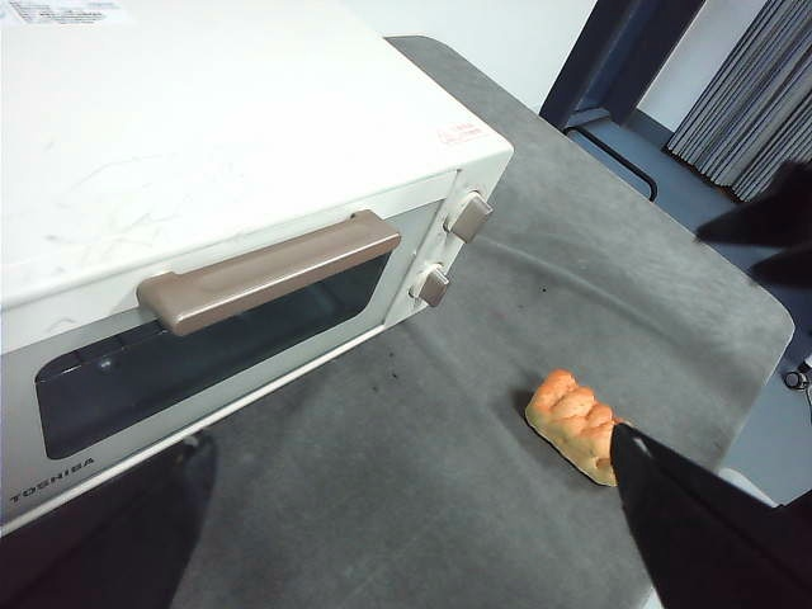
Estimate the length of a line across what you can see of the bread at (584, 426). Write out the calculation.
Physical span ≈ 5.6 cm
Opposite edges: (561, 453), (604, 405)
Apparent span = √((604 − 561)² + (453 − 405)²) = 64 px
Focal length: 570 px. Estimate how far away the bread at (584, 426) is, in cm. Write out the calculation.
Depth = focal length × physical span / apparent span = 570 × 5.6 / 64 = 49.9 cm
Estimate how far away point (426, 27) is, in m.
1.098
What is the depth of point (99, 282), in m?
0.223
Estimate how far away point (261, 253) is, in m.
0.271
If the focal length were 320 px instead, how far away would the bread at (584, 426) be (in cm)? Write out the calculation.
Depth = focal length × physical span / apparent span = 320 × 5.6 / 64 = 28.0 cm
